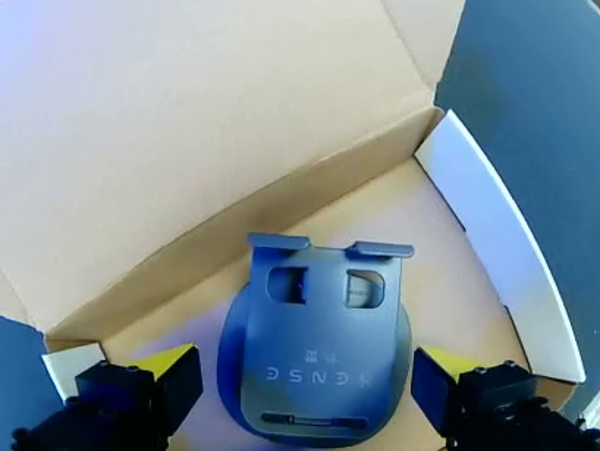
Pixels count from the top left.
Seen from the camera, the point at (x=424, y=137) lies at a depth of 0.12m.
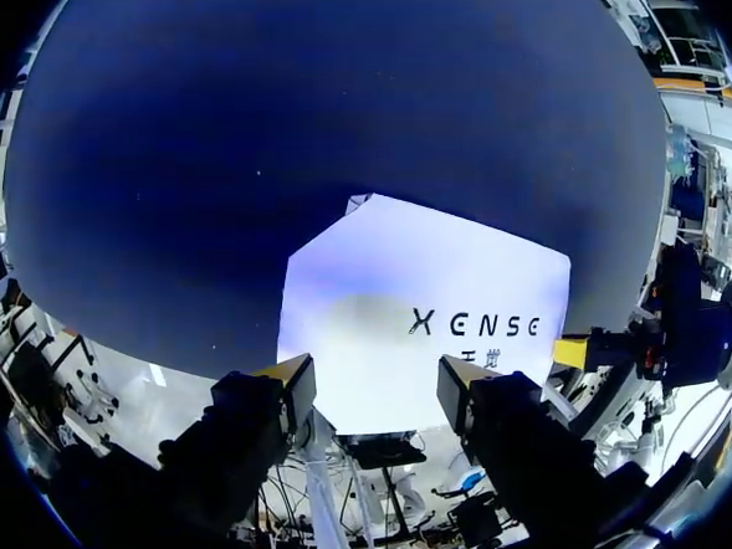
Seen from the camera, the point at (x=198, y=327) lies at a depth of 0.18m.
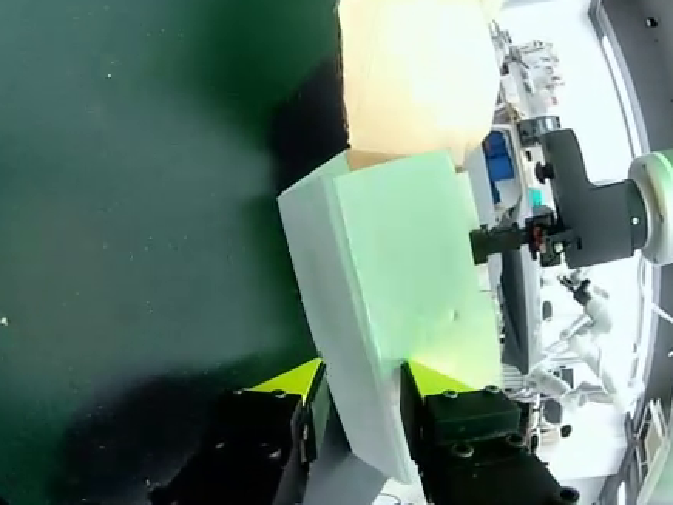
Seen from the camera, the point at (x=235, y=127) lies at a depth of 0.12m.
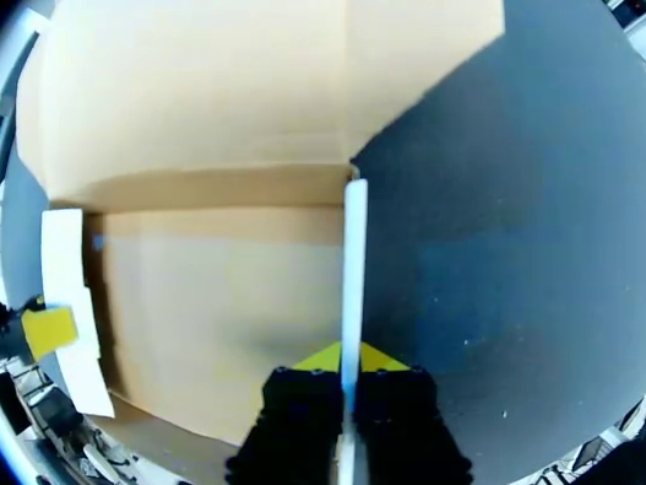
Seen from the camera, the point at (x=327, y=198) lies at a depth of 0.10m.
